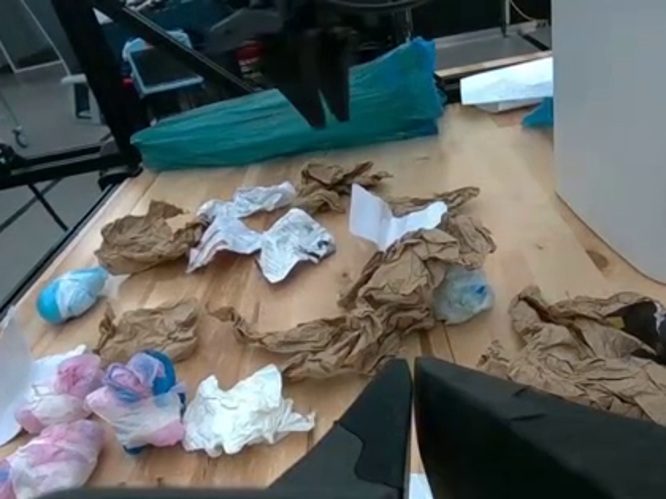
<question>teleop check: sideways distance from claw to the white scrap at (240, 417) in mm?</question>
<answer>78mm left</answer>
<question>the depth at the smaller brown scrap at (148, 330) in mm?</question>
<answer>~378mm</answer>
<question>In this wrist-cam shot, is the smaller brown scrap at (148, 330) right of the fingers? Answer yes or no.</question>
<answer>no</answer>
<question>In gripper-forward terms, how far away is the white scrap at (240, 417) from the tips in mm?</question>
<answer>~146mm</answer>
